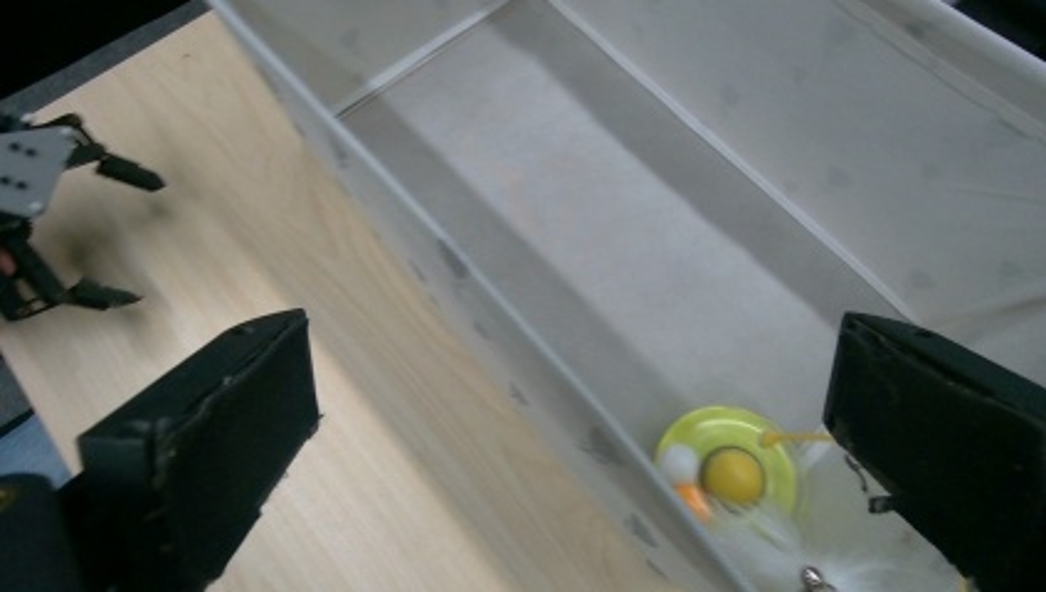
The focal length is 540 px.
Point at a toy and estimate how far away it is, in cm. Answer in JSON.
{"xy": [731, 474], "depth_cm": 30.9}
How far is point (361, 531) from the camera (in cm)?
36.3
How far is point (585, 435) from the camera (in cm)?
22.6
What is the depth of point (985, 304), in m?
0.348
